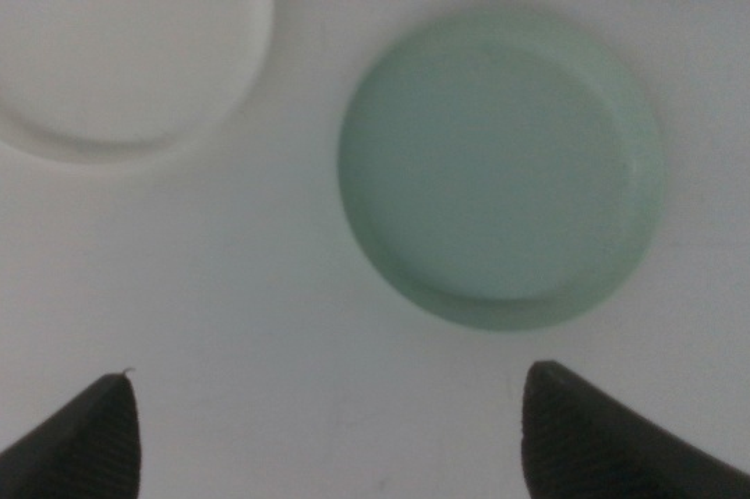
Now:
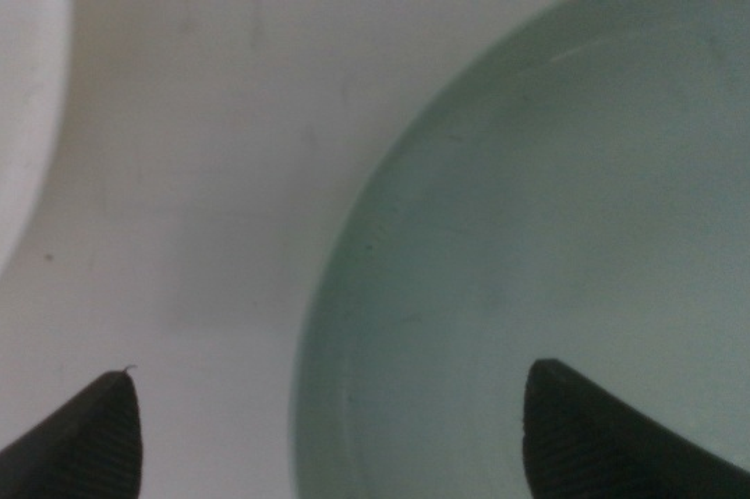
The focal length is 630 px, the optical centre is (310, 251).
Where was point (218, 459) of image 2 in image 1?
[293, 203]
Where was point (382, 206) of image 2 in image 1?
[357, 104]
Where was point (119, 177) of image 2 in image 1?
[258, 91]
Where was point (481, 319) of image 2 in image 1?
[399, 149]
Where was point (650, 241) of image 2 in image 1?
[464, 120]
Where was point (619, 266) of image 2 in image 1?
[453, 130]
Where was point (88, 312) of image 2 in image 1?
[243, 141]
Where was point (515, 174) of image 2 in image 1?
[408, 94]
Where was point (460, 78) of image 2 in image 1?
[385, 60]
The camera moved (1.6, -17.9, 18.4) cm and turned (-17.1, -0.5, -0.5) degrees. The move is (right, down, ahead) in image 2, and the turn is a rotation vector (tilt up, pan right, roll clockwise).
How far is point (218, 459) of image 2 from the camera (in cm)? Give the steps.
Same point in image 1: (293, 203)
Lens distortion: small
Corrected for the turn = (293, 203) rotated by (17.1, 0.5, 0.5) degrees = (299, 3)
Parallax in y = 3 - 459 = -456 px
Pixels from centre = 3 - 251 = -248 px
Depth = (focal length × move down - pixels from centre × move ahead) / parallax = (630 × (-17.9) - (-248) × 18.4) / (-456) = (-11277 - (-4563.2)) / (-456) = -6713.8 / (-456) = 14.7 cm
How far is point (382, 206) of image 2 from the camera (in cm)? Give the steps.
Same point in image 1: (357, 104)
Lens distortion: small
Corrected for the turn = (357, 104) rotated by (17.1, 0.5, 0.5) degrees = (371, -116)
Parallax in y = -116 - 206 = -322 px
Pixels from centre = -116 - 251 = -367 px
Depth = (focal length × move down - pixels from centre × move ahead) / parallax = (630 × (-17.9) - (-367) × 18.4) / (-322) = (-11277 - (-6752.8)) / (-322) = -4524.2 / (-322) = 14.1 cm
